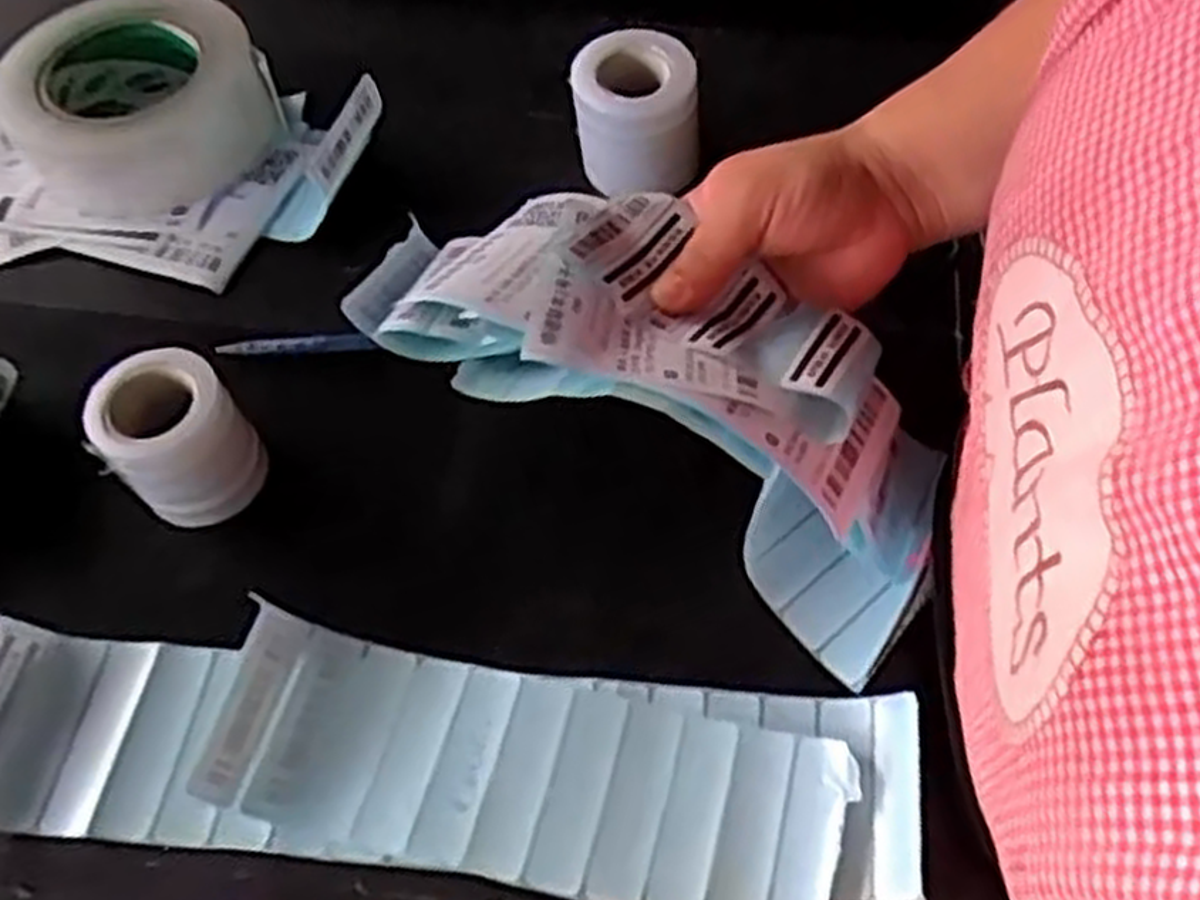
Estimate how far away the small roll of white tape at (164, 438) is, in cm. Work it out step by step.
Opposite edges: (118, 362), (227, 522)
True size: about 8.0 cm
Apparent size = sqrt((227 - 118)^2 + (522 - 362)^2) = 194 px
Focal length: about 1140 px
Depth = focal length * true size / apparent size = 1140 * 8.0 / 194 = 47.0 cm
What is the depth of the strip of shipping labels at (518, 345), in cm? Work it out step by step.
Opposite edges: (412, 227), (924, 600)
True size: about 25.6 cm
Apparent size = sqrt((924 - 412)^2 + (600 - 227)^2) = 633 px
Depth = focal length * true size / apparent size = 1140 * 25.6 / 633 = 46.1 cm
